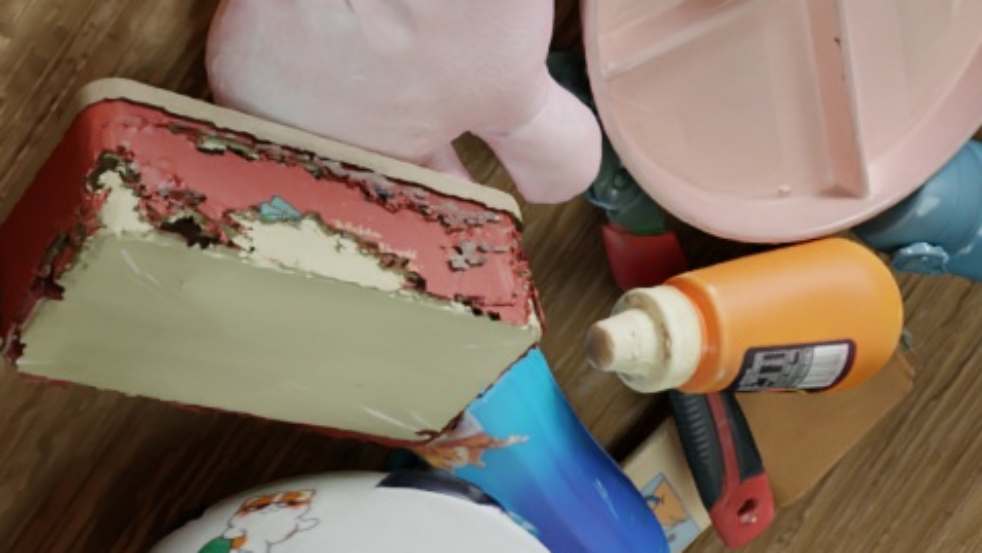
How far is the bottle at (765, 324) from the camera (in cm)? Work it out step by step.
Endpoints: (591, 360), (903, 300)
Real size: about 12.9 cm
Size in pixels = sqrt((903 - 591)^2 + (360 - 300)^2) = 318 px
Focal length: about 1890 px
Depth = focal length * real size / size in pixels = 1890 * 12.9 / 318 = 76.7 cm
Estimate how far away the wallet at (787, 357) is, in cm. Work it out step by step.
Endpoints: (666, 279), (840, 459)
Real size: about 11.6 cm
Size in pixels = sqrt((840 - 666)^2 + (459 - 279)^2) = 250 px
Depth = focal length * real size / size in pixels = 1890 * 11.6 / 250 = 87.7 cm
